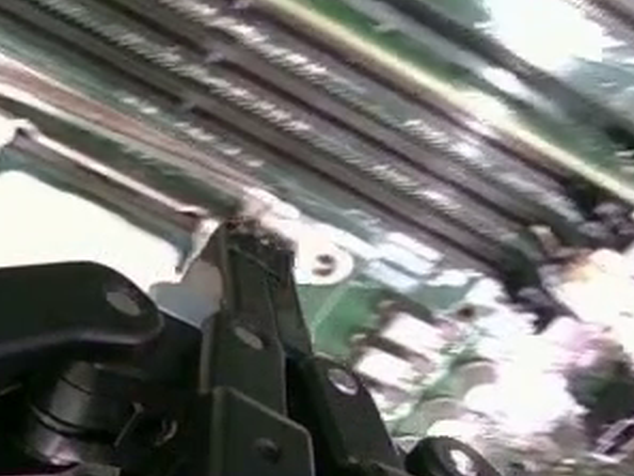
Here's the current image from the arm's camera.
What is the distance between the camera and the spot at pixel [468, 99] in inches?

6.2 inches

Which lies at the greater depth: the spot at pixel [462, 37] or the spot at pixel [7, 314]?

The spot at pixel [462, 37]

Give me the depth of the spot at pixel [361, 75]. (Unit: inches)

6.0 inches

What distance is the spot at pixel [327, 242] from the camera at in inches?

6.8 inches

The spot at pixel [334, 154] from the spot at pixel [361, 75], distance in inches?

0.6 inches

distance camera the spot at pixel [1, 99]
(Unit: inches)

6.0 inches

how far away is the spot at pixel [334, 154] from the camera in this shot
(Unit: inches)

6.4 inches

